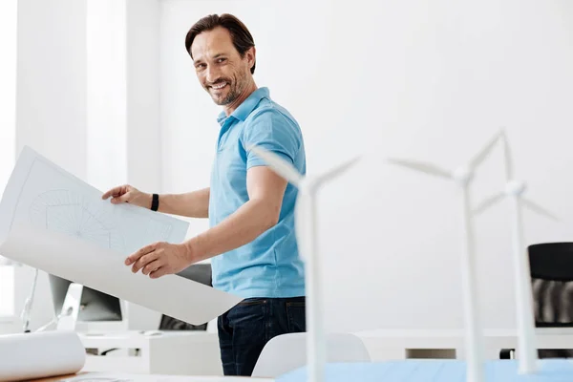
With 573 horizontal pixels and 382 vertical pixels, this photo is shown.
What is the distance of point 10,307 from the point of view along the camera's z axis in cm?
398

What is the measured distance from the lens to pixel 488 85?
398 centimetres

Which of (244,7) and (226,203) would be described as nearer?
(226,203)

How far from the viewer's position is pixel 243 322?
1.55 metres

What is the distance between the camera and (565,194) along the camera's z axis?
3734mm

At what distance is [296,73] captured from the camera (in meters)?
4.49

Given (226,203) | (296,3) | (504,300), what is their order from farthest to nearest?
1. (296,3)
2. (504,300)
3. (226,203)

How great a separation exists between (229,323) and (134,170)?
325 cm

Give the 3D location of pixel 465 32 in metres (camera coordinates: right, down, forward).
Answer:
(1.04, -0.92, 4.07)

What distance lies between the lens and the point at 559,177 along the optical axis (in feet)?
12.3

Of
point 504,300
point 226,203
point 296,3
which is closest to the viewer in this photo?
point 226,203

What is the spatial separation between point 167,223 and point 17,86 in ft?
9.34

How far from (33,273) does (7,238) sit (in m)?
3.08

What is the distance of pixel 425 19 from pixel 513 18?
0.50 meters

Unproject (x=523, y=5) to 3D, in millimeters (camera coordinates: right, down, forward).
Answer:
(1346, -1053, 3953)

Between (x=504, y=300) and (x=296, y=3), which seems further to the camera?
(x=296, y=3)

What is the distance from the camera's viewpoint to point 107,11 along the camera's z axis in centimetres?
483

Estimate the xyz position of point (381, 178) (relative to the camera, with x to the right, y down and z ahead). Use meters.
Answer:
(0.56, -0.08, 4.11)

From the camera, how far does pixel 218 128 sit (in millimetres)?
4719

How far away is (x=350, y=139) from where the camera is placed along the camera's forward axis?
14.0 feet

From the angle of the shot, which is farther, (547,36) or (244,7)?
(244,7)

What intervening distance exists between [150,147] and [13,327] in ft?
5.06

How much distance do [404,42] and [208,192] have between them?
8.13ft
